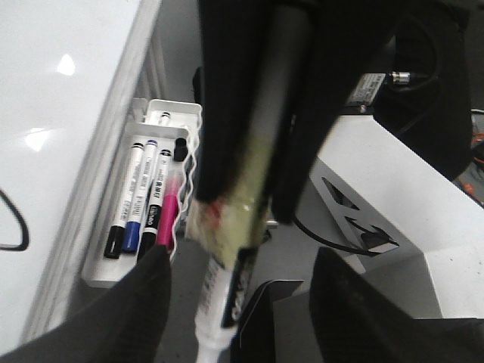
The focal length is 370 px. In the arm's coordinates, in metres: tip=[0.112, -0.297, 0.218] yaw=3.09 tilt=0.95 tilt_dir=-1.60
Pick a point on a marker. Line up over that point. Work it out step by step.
Marker: at (223, 296)
Spot straight below the gripper: (240, 280)
Error right in the image: about -0.006 m
Error up in the image: about -0.004 m
Image right, in the arm's axes = (cos(yaw), sin(yaw)) = (cos(3.09), sin(3.09)) = (-0.999, 0.052)
Image up, in the arm's axes = (-sin(yaw), cos(yaw)) = (-0.052, -0.999)
Move = error right * image right + error up * image up = -0.006 * (-0.999, 0.052) + (-0.004) * (-0.052, -0.999) = (0.006, 0.004) m
New position = tip + move = (0.112, -0.297) + (0.006, 0.004) = (0.118, -0.293) m
Length of the move = sqrt(0.006^2 + 0.004^2) = 0.007 m
Lined up to begin with (within 0.02 m)? 0.007 < 0.02, so yes
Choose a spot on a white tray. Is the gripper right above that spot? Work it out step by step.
White tray: at (94, 276)
Spot straight below the gripper: (240, 280)
Error right in the image: about -0.140 m
Error up in the image: about 0.075 m
Image right, in the arm's axes = (cos(yaw), sin(yaw)) = (cos(3.09), sin(3.09)) = (-0.999, 0.052)
Image up, in the arm's axes = (-sin(yaw), cos(yaw)) = (-0.052, -0.999)
Move = error right * image right + error up * image up = -0.140 * (-0.999, 0.052) + 0.075 * (-0.052, -0.999) = (0.136, -0.082) m
New position = tip + move = (0.112, -0.297) + (0.136, -0.082) = (0.248, -0.379) m
Length of the move = sqrt(0.136^2 + (-0.082)^2) = 0.159 m
Lined up (within 0.02 m)? 0.159 >= 0.02, so no
